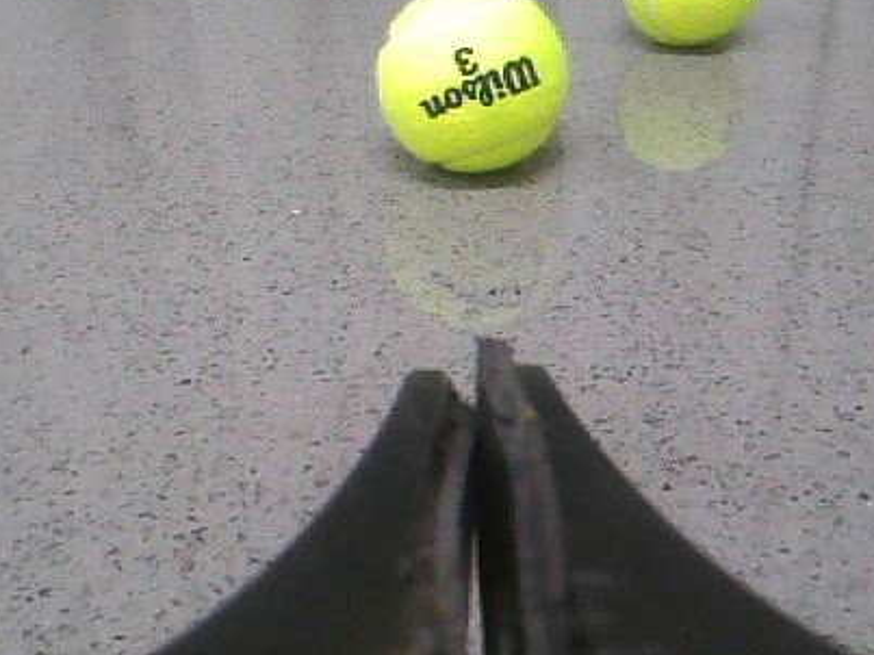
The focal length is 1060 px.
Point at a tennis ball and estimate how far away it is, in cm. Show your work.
Position in the image: (471, 66)
Endpoints: (378, 75), (567, 75)
Size in pixels = 567 − 378 = 189 px
True size ≈ 6.6 cm
Depth = focal length × true size ÷ size in pixels = 1060 × 6.6 ÷ 189 = 37.0 cm
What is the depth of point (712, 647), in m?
0.067
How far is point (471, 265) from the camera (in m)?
0.326
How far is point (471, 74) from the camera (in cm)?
35.3
